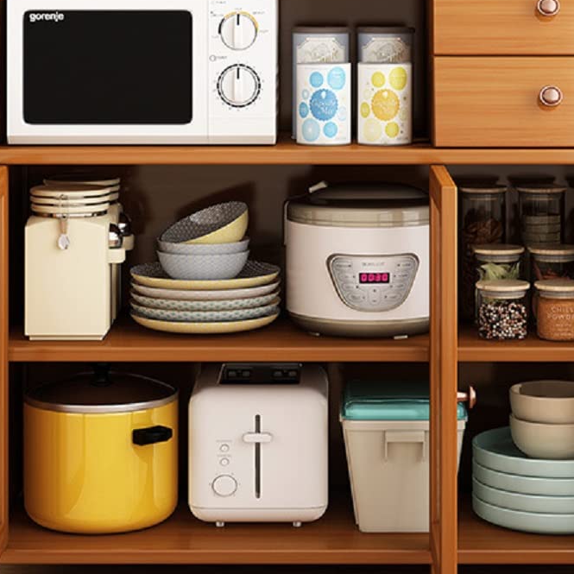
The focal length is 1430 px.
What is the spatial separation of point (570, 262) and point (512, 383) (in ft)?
1.21

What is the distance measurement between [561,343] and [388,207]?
0.40 metres

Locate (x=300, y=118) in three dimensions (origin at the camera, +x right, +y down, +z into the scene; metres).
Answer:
(0.03, -0.31, 2.60)

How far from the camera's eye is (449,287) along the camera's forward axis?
2383 mm

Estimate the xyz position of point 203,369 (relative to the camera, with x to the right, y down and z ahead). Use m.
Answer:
(-0.17, 0.17, 2.88)

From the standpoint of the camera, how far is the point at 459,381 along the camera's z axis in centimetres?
298

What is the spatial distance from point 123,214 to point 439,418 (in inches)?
29.2

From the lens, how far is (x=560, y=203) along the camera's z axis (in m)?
2.81

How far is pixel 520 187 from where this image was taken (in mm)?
2820

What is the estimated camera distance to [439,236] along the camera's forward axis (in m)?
2.40

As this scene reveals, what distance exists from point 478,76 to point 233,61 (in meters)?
0.44

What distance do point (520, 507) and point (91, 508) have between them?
795mm

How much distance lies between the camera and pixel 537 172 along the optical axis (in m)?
2.90

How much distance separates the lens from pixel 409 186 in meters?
2.84

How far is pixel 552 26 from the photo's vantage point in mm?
2494

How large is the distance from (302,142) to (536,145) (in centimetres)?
42

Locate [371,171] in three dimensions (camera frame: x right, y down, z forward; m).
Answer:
(0.18, -0.24, 2.95)

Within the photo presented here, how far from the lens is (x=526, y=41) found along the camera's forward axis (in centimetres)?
250
